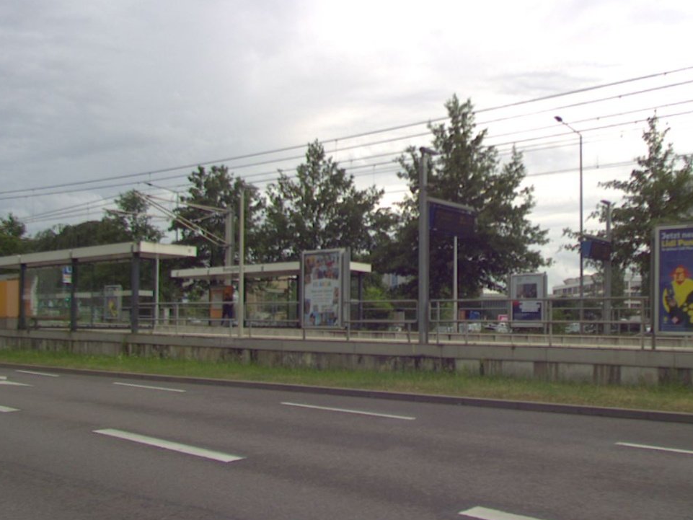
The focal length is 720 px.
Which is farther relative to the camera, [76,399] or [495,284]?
[495,284]

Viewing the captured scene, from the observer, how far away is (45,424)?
10.4 meters

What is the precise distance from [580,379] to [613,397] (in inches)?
77.1

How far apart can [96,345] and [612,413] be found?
18159 mm

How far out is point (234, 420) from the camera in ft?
34.5

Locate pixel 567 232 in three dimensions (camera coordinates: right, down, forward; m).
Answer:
(11.61, -1.40, 37.07)

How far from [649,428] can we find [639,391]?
2778 millimetres

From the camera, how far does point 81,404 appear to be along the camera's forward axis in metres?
12.9

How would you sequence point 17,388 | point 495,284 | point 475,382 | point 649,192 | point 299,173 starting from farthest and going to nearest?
point 299,173 → point 495,284 → point 649,192 → point 17,388 → point 475,382

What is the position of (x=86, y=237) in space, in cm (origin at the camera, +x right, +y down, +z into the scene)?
(-2490, -203, 7251)

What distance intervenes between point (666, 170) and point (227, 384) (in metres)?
29.2

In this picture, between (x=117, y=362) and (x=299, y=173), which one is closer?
(x=117, y=362)

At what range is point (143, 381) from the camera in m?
17.2

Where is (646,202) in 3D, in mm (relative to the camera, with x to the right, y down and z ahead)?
(15169, -2857, 35349)

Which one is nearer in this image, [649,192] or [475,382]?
[475,382]

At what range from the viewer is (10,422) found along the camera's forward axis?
10756 millimetres

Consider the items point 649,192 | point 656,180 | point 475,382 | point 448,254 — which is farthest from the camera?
point 448,254

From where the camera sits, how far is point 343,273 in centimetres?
1696

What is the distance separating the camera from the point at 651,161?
36.0 m

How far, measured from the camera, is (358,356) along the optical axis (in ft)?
53.2

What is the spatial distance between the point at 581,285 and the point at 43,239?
193ft

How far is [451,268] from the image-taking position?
3849 centimetres

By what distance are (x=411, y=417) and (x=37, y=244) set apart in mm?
72680
